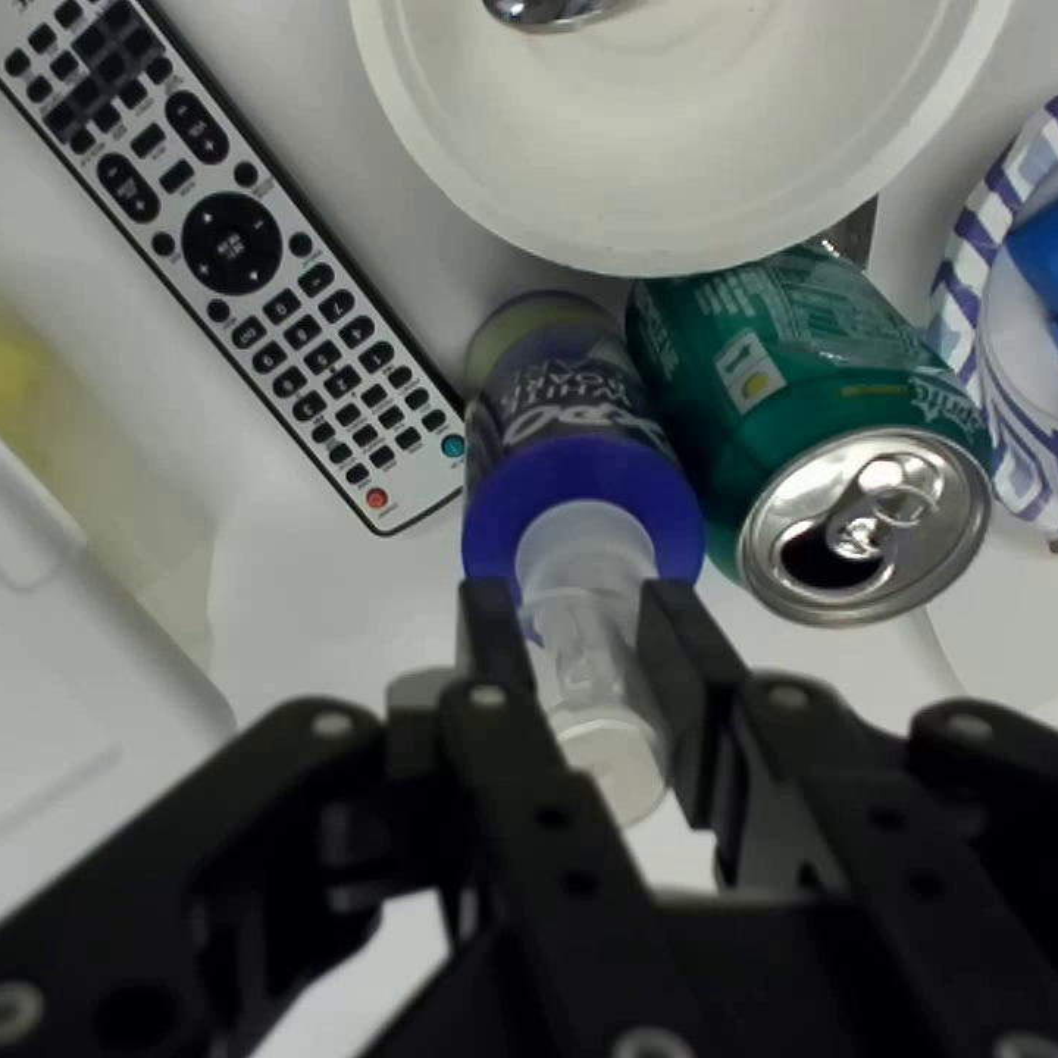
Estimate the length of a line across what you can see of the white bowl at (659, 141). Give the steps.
Real size ≈ 12.4 cm
Edges: (401, 138), (929, 138)
Apparent size = 929 − 401 = 528 px
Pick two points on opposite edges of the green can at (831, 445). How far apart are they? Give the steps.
Real size ≈ 9.4 cm
Edges: (759, 262), (898, 615)
Apparent size = √((898 − 759)² + (615 − 262)²) = 379 px
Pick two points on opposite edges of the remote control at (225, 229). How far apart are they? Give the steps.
Real size ≈ 4.7 cm
Edges: (164, 280), (287, 178)
Apparent size = √((287 − 164)² + (280 − 178)²) = 160 px
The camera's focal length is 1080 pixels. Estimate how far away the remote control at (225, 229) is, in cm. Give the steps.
Depth = focal length × real size / apparent size = 1080 × 4.7 / 160 = 31.7 cm
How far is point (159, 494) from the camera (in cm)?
37.0
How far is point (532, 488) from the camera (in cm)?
21.5
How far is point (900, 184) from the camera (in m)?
0.312
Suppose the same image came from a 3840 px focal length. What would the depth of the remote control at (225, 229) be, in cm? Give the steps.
Depth = focal length × real size / apparent size = 3840 × 4.7 / 160 = 112.8 cm
